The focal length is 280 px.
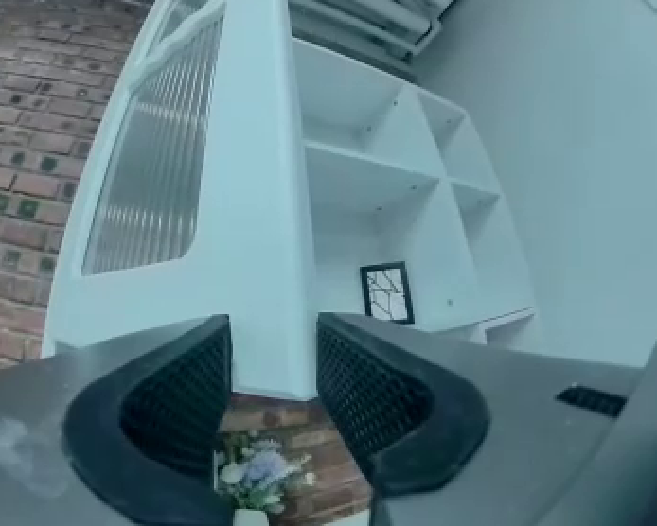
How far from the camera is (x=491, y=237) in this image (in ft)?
2.734

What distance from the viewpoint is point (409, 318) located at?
0.711 m

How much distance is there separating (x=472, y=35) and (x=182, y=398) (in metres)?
1.720

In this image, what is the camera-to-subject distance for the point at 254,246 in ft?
0.396

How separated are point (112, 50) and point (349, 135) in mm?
826

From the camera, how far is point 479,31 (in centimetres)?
106.5

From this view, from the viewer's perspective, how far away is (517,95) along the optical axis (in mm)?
1010

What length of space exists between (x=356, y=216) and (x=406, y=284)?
0.222 metres

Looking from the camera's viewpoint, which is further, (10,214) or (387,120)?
(387,120)

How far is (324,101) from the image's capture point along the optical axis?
72.9 cm

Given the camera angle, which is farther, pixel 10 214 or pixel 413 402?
pixel 10 214

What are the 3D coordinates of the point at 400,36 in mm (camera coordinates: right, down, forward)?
(428, -1109, 1170)

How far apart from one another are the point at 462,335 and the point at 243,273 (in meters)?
0.605

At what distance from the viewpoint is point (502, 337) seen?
79.3cm

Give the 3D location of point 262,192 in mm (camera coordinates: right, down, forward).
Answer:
(-29, -31, 121)

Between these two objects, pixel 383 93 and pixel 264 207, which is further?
pixel 383 93

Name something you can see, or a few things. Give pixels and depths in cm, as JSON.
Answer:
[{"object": "door", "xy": [266, 169], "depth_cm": 12.1}]

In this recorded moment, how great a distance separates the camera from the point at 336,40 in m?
1.160
